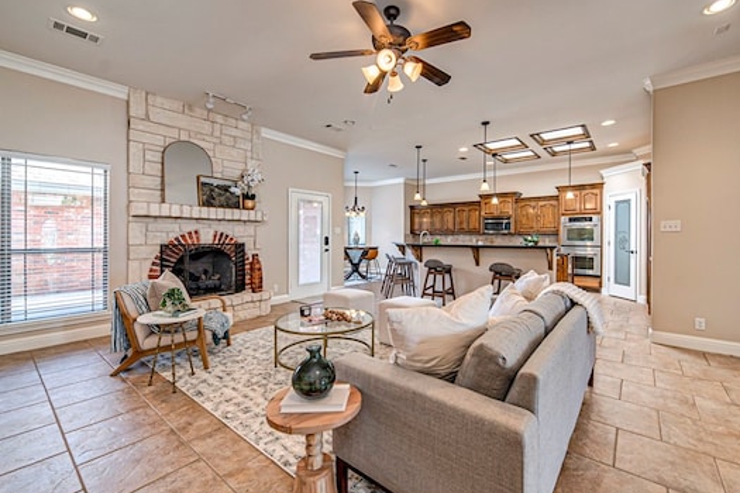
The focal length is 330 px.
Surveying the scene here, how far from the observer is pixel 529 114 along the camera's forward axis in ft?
15.1

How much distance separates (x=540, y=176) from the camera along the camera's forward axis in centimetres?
778

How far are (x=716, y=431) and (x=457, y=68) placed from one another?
3.55m

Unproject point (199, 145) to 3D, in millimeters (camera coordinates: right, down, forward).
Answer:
(-2369, -1408, 4755)

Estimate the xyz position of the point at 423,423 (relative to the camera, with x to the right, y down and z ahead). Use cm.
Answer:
(21, 67, 123)

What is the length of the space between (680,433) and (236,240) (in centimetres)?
517

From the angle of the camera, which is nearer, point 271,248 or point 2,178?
point 2,178

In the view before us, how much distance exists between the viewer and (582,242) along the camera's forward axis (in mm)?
7055

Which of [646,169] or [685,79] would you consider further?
[646,169]

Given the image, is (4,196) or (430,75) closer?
(430,75)

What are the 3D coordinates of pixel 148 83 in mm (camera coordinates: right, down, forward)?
(-2584, -1911, 4025)

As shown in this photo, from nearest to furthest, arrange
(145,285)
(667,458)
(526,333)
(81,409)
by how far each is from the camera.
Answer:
(526,333)
(667,458)
(81,409)
(145,285)

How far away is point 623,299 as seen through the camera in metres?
6.05

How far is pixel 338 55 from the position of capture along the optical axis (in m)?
2.51

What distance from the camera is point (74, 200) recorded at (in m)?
3.92

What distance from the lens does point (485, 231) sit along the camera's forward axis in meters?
8.66

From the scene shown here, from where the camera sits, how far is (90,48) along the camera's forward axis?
330 cm

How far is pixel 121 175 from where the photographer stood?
4.16 meters

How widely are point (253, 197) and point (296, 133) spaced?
1.39 m

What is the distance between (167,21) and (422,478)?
3.69 meters

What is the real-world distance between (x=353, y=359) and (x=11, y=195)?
4247mm

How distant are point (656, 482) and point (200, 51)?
15.2 ft

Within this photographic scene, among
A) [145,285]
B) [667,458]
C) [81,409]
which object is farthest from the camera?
[145,285]
